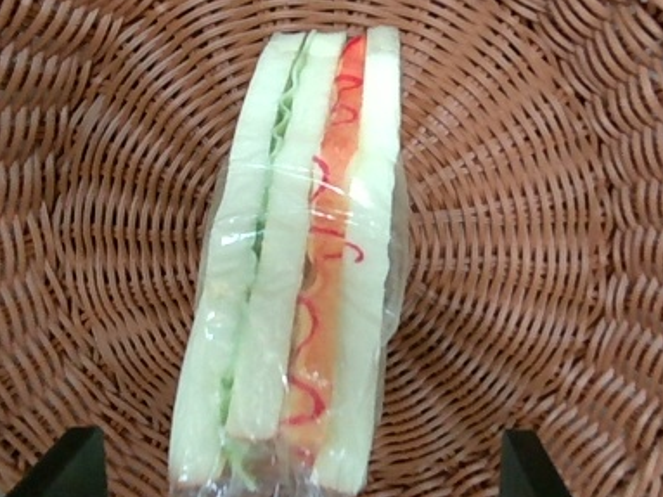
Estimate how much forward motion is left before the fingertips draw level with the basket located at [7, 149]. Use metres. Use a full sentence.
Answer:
Only counting the approach direction, the basket located at [7, 149] is forward of the fingertip plane by 0.094 m.
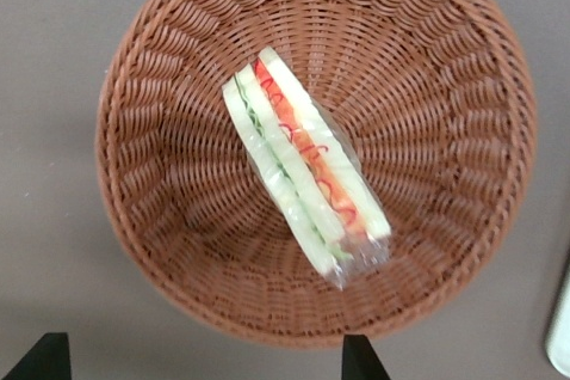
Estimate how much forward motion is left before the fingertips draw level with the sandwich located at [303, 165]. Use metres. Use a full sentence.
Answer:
Only counting the approach direction, the sandwich located at [303, 165] is forward of the fingertip plane by 0.116 m.
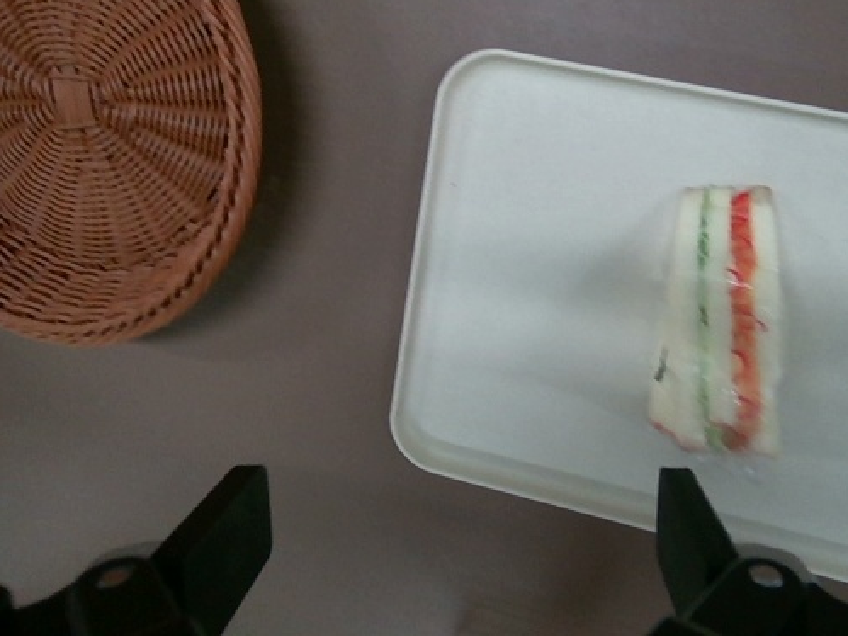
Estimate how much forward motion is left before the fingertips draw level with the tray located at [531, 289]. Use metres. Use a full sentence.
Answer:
Only counting the approach direction, the tray located at [531, 289] is forward of the fingertip plane by 0.238 m.
